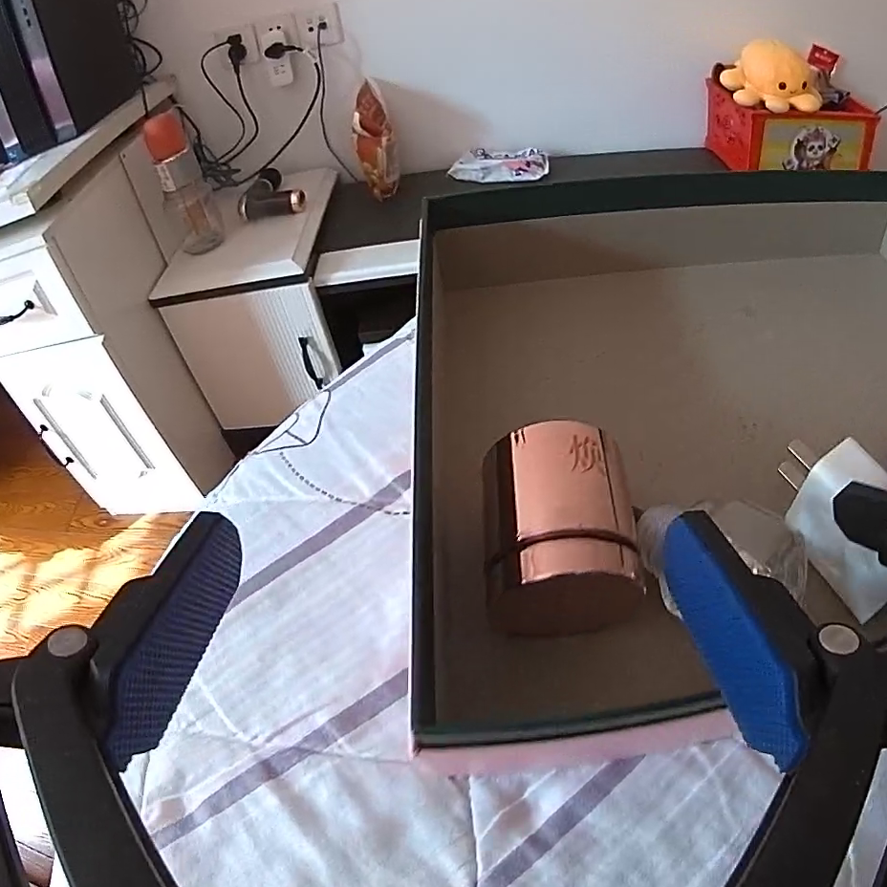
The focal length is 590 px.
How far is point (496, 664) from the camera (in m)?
0.162
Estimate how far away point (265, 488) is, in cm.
23.1
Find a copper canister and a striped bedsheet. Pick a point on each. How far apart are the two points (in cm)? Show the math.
Copper canister: at (561, 540), depth ~ 14.7 cm
Striped bedsheet: at (308, 807), depth ~ 13.3 cm
Gap in the image plane ~ 11.1 cm
Depth gap = 14.7 - 13.3 = 1.4 cm
Total distance = sqrt(gap in the image plane**2 + depth gap**2) = sqrt(11.1**2 + 1.4**2) = 11.2 cm
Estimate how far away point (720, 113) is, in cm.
104.5
